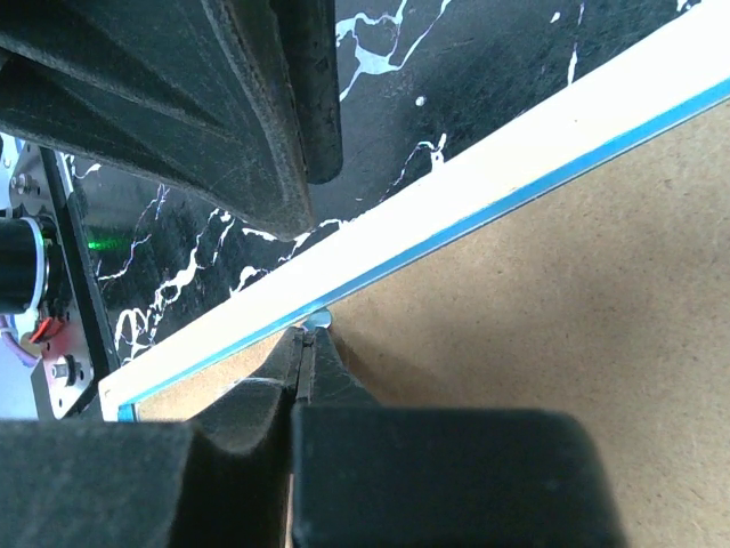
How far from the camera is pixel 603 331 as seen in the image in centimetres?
10.6

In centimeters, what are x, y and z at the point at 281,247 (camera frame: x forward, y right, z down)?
(18.0, -3.1, -1.0)

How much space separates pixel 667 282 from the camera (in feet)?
0.327

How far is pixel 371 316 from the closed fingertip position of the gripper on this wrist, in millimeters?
21

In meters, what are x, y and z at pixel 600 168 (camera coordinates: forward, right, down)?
(0.108, 0.050, -0.022)

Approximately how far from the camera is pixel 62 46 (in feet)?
0.262

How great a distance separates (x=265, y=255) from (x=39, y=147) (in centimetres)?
24.1

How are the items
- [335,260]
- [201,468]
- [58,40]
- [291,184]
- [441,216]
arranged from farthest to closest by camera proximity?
[335,260]
[441,216]
[291,184]
[58,40]
[201,468]

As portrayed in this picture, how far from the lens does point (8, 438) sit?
31 mm

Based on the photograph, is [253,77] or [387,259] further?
[387,259]

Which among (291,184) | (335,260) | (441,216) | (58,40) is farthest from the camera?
(335,260)

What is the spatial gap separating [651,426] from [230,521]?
8.7cm

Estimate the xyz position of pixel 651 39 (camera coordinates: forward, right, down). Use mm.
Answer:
(107, 60, -49)

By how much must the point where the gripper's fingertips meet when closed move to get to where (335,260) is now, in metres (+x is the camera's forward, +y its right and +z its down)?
(0.009, 0.009, -0.023)

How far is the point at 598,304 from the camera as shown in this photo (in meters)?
0.107

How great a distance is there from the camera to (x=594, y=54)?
11.6cm

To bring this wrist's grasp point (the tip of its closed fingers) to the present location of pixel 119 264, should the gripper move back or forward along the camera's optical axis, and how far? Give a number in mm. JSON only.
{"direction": "forward", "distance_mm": 112}

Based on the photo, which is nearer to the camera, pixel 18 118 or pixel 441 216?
pixel 18 118

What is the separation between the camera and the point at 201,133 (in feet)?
0.342

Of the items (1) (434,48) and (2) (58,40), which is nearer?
(2) (58,40)

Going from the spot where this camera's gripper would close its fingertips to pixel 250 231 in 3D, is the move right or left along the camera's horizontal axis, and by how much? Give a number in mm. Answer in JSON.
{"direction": "left", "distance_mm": 27}

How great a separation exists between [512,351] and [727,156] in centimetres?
5.6

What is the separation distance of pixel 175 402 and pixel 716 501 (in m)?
0.195

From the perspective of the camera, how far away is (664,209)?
100 mm

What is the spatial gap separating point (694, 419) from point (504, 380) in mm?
37

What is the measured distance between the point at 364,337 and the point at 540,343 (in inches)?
1.99

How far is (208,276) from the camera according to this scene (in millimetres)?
208
